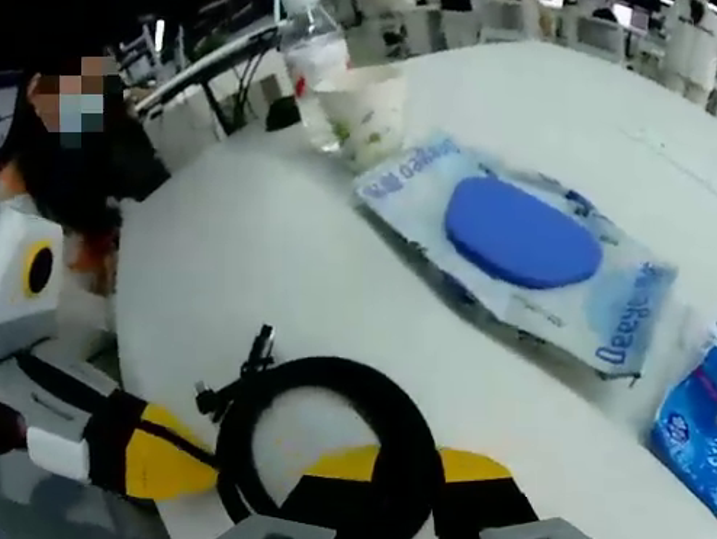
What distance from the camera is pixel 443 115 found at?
31.0cm

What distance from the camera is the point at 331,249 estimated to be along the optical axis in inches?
8.16

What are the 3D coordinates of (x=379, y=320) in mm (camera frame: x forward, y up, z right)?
(163, -27, 11)

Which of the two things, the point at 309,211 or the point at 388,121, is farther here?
the point at 309,211

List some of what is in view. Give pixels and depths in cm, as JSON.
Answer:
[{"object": "bottle", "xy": [311, 63], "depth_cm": 22.1}]

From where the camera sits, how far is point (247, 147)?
1.257 feet

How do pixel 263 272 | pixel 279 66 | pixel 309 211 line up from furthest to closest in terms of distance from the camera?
pixel 279 66, pixel 309 211, pixel 263 272

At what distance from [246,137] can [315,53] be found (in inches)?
9.43

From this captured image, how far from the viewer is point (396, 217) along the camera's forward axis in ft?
0.649

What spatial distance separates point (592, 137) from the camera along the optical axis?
242 mm

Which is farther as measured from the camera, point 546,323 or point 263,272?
point 263,272

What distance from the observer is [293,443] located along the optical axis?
131 mm

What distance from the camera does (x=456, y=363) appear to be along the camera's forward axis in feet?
0.449

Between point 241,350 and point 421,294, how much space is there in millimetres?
112

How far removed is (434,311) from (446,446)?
2.78 inches

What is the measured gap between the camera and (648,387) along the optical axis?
9.5cm

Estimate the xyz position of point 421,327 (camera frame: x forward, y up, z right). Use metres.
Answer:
(0.154, -0.030, 0.032)

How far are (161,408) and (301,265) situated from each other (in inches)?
5.03
